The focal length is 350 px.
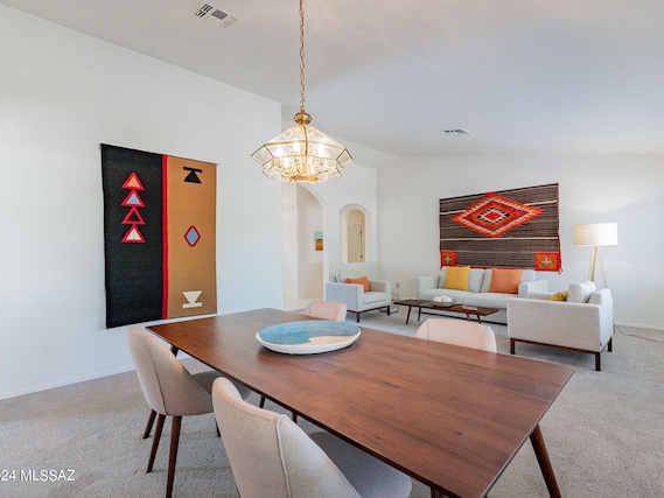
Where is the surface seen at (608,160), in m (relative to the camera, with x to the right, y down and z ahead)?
(3.91, -1.25, 4.77)

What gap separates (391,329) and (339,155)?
10.5ft

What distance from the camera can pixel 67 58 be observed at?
308 centimetres

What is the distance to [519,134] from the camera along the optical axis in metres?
4.37

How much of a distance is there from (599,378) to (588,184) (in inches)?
127

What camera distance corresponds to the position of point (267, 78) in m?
3.78

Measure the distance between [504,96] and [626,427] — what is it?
9.24ft

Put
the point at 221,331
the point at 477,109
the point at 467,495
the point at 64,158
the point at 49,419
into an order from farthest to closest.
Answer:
the point at 477,109 > the point at 64,158 > the point at 49,419 > the point at 221,331 > the point at 467,495

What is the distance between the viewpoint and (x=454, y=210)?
20.9 ft

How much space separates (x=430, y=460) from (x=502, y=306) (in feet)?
15.4

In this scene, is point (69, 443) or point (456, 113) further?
point (456, 113)

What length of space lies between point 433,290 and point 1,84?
562cm

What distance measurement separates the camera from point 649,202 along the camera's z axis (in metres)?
4.47

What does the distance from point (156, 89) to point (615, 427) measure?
15.3ft

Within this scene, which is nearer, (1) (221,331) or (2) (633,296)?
(1) (221,331)

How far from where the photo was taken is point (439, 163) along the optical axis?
658 centimetres

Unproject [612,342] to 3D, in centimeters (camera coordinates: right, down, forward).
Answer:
(317, 106, 382)

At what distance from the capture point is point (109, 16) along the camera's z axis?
2848mm

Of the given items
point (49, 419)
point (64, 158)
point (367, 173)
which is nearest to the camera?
point (49, 419)

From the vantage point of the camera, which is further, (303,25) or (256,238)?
(256,238)

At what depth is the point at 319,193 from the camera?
664 centimetres

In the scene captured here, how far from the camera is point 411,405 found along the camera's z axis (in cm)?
105

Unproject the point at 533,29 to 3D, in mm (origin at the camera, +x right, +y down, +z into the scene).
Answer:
(1288, -1397, 2171)
